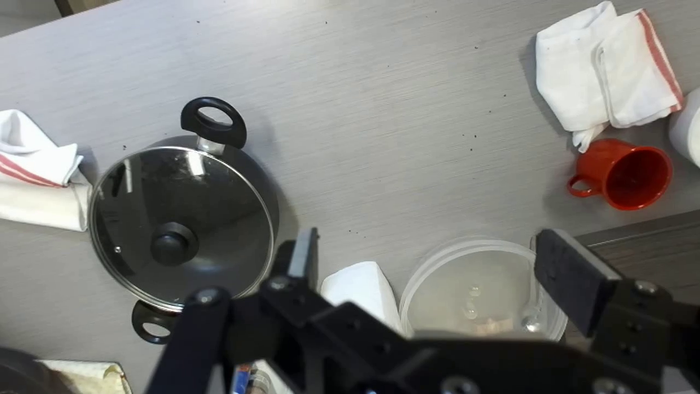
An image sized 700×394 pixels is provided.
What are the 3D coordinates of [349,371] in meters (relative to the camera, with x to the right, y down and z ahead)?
(0.000, 0.037, 0.085)

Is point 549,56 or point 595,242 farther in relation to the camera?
point 595,242

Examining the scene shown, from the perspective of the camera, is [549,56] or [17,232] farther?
[17,232]

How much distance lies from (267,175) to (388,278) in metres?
0.27

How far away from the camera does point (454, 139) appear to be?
599 millimetres

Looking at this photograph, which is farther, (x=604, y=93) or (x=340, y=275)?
(x=340, y=275)

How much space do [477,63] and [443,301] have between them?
38.2 cm

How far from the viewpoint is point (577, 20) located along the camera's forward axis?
527mm

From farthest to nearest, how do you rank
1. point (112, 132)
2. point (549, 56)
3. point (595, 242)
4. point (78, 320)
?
1. point (78, 320)
2. point (595, 242)
3. point (112, 132)
4. point (549, 56)

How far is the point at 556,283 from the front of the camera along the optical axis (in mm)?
146

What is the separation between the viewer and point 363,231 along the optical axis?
656mm

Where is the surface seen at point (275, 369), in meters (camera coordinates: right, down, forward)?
(-0.022, 0.049, 0.114)

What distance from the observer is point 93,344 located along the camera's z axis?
2.476 ft

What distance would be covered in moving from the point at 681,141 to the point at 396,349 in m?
0.65

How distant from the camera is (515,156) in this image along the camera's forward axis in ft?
2.00

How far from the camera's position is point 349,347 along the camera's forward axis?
8.5cm

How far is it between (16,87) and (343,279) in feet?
1.81

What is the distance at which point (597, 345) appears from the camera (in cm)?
8.6

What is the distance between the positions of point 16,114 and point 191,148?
29.1 cm

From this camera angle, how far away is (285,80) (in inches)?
22.39

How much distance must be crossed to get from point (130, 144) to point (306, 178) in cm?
26.7

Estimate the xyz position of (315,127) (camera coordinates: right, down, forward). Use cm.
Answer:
(-5.4, -10.6, 59.4)

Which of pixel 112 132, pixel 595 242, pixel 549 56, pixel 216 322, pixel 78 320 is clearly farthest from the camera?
pixel 78 320
